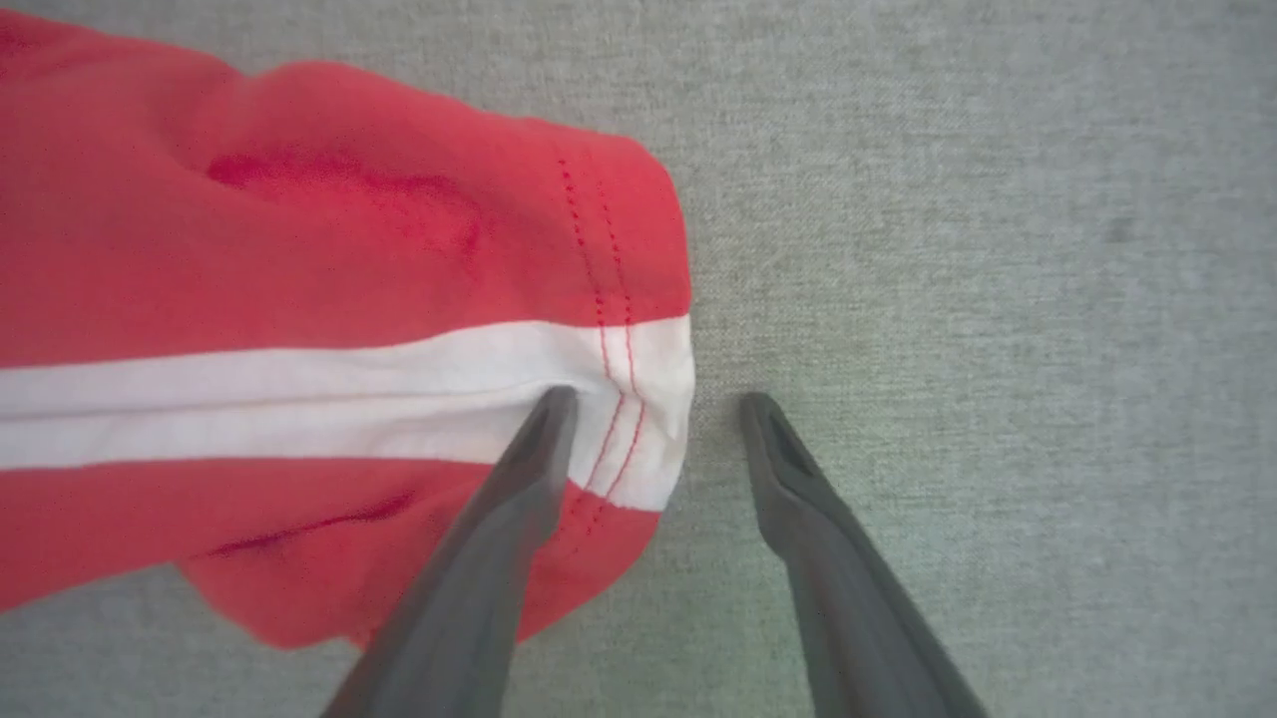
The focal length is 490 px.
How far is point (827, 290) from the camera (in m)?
0.093
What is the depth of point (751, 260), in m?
0.093
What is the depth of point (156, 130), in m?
0.092
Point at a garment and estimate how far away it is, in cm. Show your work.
Position in the image: (325, 257)
Edge pixels: (286, 645), (364, 73)
Size in pixels = sqrt((364 - 286)^2 + (645 - 73)^2) = 577 px
Real size: about 11.4 cm
Depth = focal length * real size / size in pixels = 490 * 11.4 / 577 = 9.7 cm
